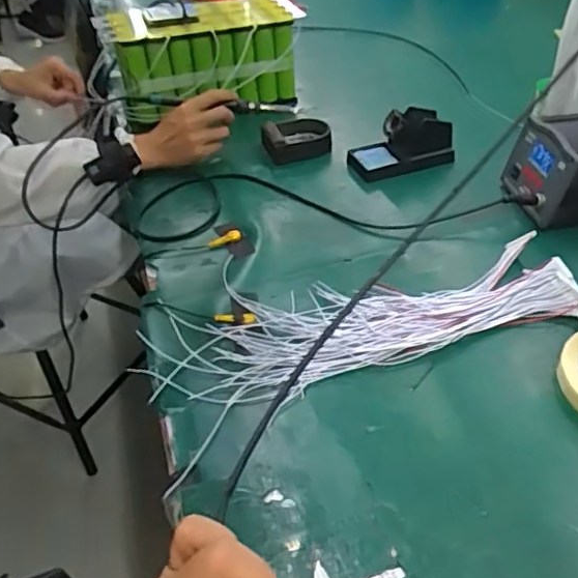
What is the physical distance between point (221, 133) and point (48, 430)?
922mm

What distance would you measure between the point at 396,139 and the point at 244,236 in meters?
0.271

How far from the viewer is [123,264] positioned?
1.037 meters

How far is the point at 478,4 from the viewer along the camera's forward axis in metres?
1.599

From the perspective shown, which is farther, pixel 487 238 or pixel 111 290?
pixel 111 290

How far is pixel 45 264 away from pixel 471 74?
51.21 inches

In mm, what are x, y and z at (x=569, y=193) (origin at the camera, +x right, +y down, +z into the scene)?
(347, -119, 701)

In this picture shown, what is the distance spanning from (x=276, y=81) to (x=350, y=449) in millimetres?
688

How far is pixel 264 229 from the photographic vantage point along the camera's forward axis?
0.761 m

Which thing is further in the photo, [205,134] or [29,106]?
[29,106]

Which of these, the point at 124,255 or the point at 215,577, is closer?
the point at 215,577

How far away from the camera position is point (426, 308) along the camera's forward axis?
24.92 inches

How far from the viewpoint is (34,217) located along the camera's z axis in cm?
84.2

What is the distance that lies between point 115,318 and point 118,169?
86.5cm

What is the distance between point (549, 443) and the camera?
1.819 ft

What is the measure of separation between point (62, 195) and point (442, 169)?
53.0cm

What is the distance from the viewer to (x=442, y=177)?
0.870 meters

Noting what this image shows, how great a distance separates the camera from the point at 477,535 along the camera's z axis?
480 millimetres

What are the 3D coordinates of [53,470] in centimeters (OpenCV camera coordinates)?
(-51.9, 40.6, 146.3)

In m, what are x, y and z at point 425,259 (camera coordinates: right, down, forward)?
(0.167, -0.037, 0.715)

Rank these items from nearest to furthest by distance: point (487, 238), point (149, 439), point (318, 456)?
point (318, 456) → point (487, 238) → point (149, 439)

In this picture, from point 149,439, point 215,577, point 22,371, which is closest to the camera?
point 215,577

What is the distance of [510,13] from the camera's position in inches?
62.16
